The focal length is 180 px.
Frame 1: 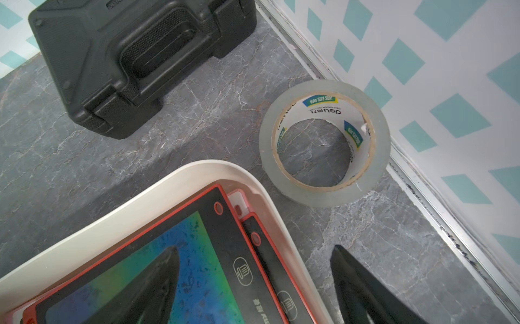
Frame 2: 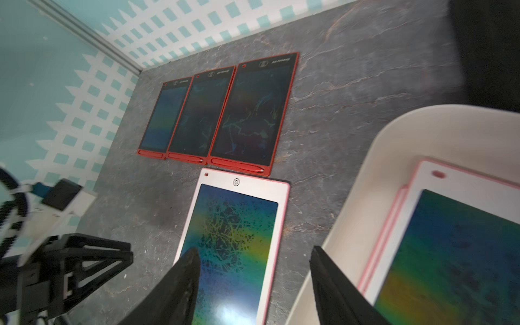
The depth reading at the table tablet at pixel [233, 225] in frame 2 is 0.296 meters.
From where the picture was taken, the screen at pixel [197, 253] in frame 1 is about 0.153 meters away.
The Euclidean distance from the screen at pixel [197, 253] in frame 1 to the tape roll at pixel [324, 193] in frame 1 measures 0.114 meters.
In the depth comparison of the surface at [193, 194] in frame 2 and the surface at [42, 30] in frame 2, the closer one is the surface at [193, 194] in frame 2.
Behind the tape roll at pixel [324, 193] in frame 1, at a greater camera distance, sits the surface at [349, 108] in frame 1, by 0.022 meters.
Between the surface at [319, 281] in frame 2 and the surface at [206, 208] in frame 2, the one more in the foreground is the surface at [319, 281] in frame 2.
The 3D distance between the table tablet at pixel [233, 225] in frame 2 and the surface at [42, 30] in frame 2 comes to 0.797 meters.
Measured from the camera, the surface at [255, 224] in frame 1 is 0.156 meters away.
